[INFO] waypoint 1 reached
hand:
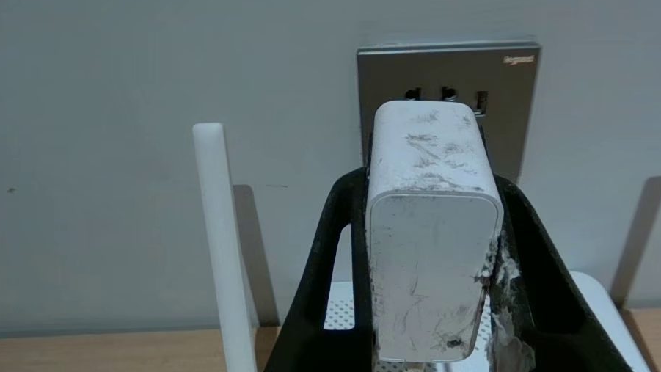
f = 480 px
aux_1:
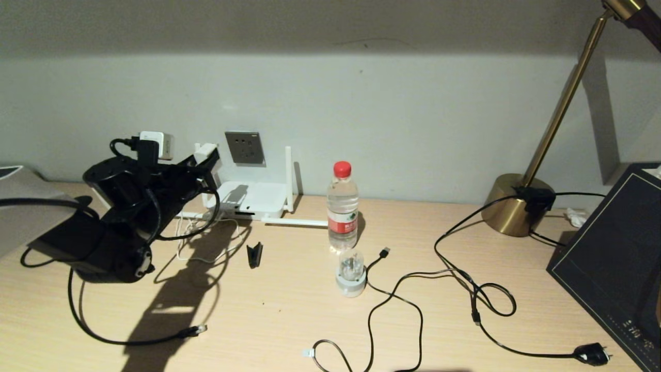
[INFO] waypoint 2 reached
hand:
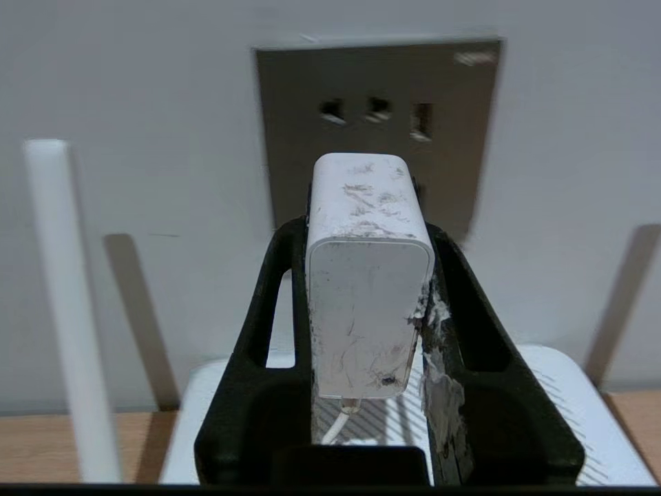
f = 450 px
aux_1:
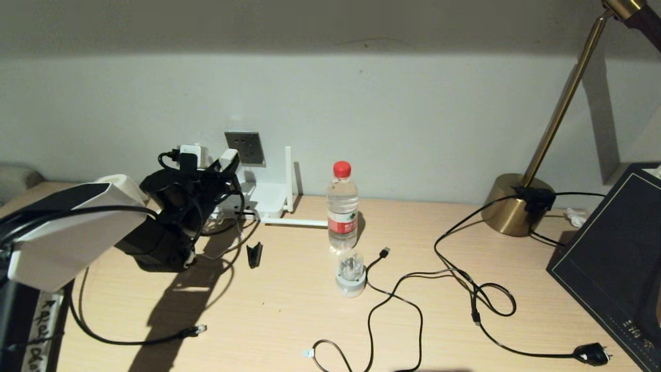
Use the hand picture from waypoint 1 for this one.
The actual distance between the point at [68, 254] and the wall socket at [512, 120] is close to 11.0 inches.
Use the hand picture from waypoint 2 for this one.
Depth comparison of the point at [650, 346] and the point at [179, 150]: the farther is the point at [650, 346].
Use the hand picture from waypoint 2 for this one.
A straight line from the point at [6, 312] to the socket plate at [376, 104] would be 8.2 inches long.
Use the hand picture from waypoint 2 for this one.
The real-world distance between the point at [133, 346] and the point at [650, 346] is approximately 11.4 inches.
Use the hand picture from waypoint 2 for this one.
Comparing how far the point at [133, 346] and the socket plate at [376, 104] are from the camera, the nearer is the socket plate at [376, 104].
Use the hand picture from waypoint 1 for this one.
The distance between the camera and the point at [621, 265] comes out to 12.1 inches.
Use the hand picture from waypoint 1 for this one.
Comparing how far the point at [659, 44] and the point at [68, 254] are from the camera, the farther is the point at [68, 254].
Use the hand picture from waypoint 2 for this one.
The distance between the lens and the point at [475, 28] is 6.7 inches.
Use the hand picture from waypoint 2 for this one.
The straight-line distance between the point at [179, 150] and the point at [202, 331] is 3.9 inches.
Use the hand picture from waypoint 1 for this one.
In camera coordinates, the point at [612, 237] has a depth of 11.6 inches.
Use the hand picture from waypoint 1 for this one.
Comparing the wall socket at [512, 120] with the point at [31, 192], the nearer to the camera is the wall socket at [512, 120].
